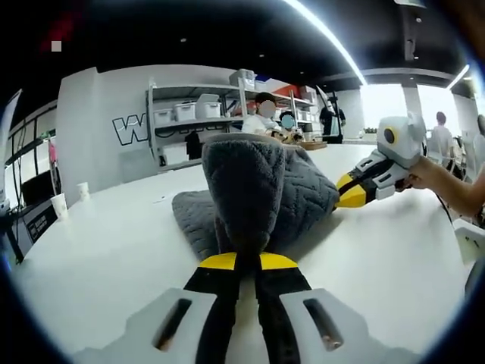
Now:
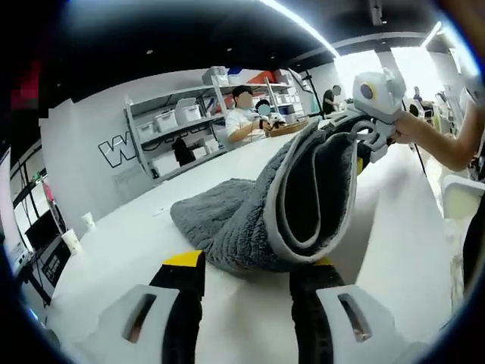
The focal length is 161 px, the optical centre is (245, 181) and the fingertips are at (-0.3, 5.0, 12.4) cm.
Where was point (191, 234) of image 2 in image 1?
[195, 235]
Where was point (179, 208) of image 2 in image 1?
[184, 200]
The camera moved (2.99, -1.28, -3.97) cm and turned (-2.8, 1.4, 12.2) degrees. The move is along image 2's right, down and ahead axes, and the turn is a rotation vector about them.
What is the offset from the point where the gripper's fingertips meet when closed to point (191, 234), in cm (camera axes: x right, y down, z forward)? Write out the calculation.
In image 1: (195, 235)
Lens distortion: too large to triangulate
Depth ~ 23.3 cm
Right of the camera ~ -8.5 cm
Down from the camera ~ 8.3 cm
From the fingertips = (right, down, depth) - fingertips = (-8.5, 8.3, 23.3) - (-0.3, 5.0, 12.4) = (-8.2, 3.3, 10.9) cm
Would closing now pinch that exact spot? no
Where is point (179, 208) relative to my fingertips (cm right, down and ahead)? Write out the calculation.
In image 1: (184, 200)
Lens distortion: small
Corrected for the turn = (184, 200) rotated by (2.8, -1.4, -12.2) degrees = (184, 205)
Shift in x = 184 - 179 = 5 px, too small to triangulate
Depth ~ 33.6 cm
Right of the camera ~ -14.9 cm
Down from the camera ~ 5.9 cm
From the fingertips = (right, down, depth) - fingertips = (-14.9, 5.9, 33.6) - (-0.3, 5.0, 12.4) = (-14.6, 0.9, 21.2) cm
Would closing now pinch that exact spot? no
